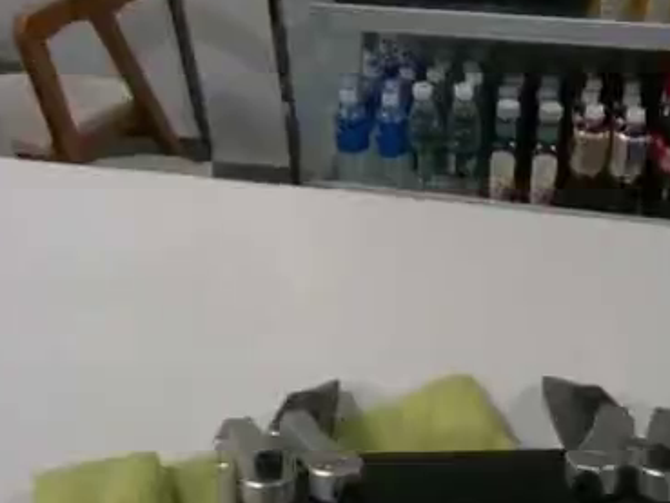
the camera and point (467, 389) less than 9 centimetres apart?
No.
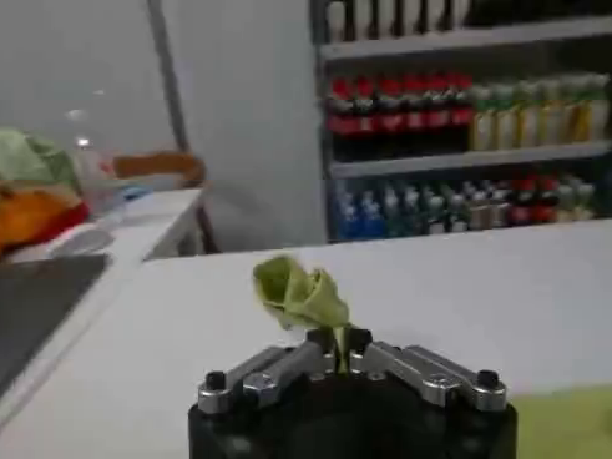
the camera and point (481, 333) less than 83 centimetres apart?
Yes.
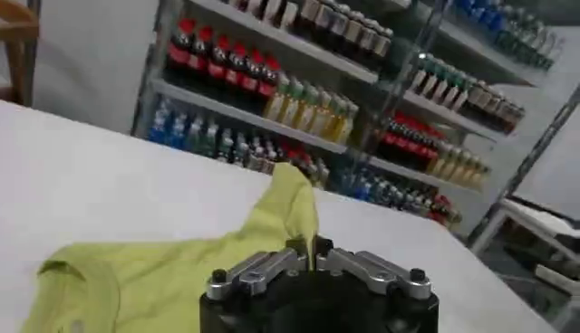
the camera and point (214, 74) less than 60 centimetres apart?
No.
